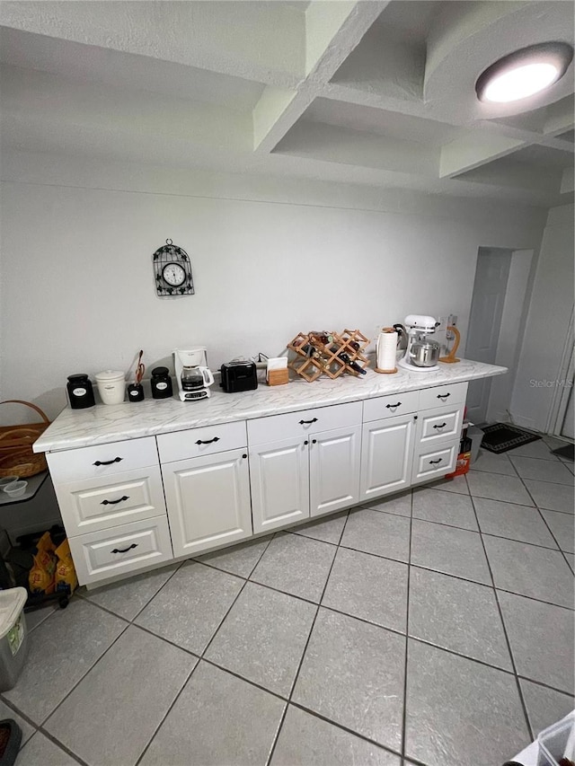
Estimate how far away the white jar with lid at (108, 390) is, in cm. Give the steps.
Edge pixels: (110, 370), (110, 405)
Physical size ≈ 20.4 cm
Size in the image = 405 - 370 = 35 px
Focal length ≈ 320 px
Depth = focal length × physical size / size in the image = 320 × 20.4 / 35 = 186.5 cm
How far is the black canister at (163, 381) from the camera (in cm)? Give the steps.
Edge pixels: (160, 366), (162, 399)
Physical size ≈ 20.0 cm
Size in the image = √((162 - 160)² + (399 - 366)²) = 33 px
Depth = focal length × physical size / size in the image = 320 × 20.0 / 33 = 193.9 cm
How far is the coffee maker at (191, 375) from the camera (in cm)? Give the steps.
Edge pixels: (190, 349), (198, 401)
Physical size ≈ 32.1 cm
Size in the image = √((198 - 190)² + (401 - 349)²) = 53 px
Depth = focal length × physical size / size in the image = 320 × 32.1 / 53 = 193.8 cm
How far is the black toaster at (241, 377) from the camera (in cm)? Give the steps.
Edge pixels: (220, 377), (257, 377)
Physical size ≈ 23.7 cm
Size in the image = 257 - 220 = 37 px
Depth = focal length × physical size / size in the image = 320 × 23.7 / 37 = 205.0 cm
